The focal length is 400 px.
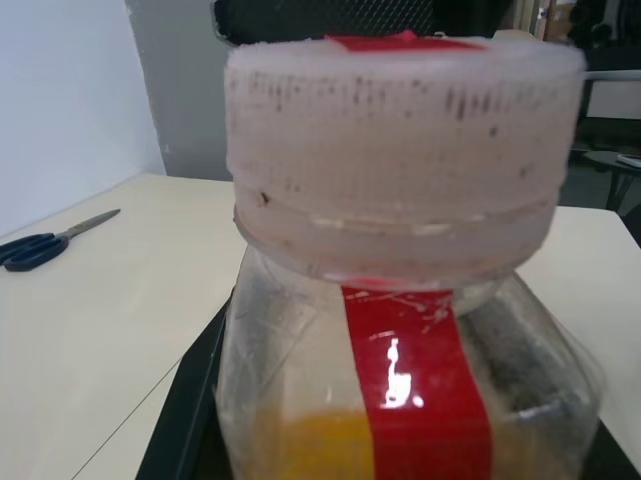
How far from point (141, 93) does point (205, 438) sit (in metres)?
0.816

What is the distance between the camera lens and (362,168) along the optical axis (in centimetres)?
7.2

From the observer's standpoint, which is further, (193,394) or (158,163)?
(158,163)

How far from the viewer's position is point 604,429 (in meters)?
0.067

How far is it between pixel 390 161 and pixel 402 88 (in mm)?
13

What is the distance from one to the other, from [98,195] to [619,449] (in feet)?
2.438

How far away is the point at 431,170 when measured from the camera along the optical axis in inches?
2.88

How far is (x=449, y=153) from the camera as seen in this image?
0.074 meters

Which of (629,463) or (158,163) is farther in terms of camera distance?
(158,163)

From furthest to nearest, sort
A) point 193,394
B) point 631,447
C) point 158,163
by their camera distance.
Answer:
point 158,163, point 631,447, point 193,394

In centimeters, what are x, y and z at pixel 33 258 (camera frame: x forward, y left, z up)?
(44.7, 32.8, -1.9)

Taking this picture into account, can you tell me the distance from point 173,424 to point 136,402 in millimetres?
253

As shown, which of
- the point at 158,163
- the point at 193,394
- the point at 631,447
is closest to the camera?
the point at 193,394

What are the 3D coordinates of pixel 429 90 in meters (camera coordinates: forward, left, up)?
(0.071, -0.020, 0.028)

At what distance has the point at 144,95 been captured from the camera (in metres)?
0.749

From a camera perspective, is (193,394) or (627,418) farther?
(627,418)

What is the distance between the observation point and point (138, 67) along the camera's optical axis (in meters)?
0.727

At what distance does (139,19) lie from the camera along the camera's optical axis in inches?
27.23

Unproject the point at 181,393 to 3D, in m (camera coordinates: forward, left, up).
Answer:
(0.064, 0.023, -0.025)

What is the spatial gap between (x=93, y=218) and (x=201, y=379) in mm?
589

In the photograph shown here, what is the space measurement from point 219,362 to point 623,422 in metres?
0.283

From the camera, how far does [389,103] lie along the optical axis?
0.231ft

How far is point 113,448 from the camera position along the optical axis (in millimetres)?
243
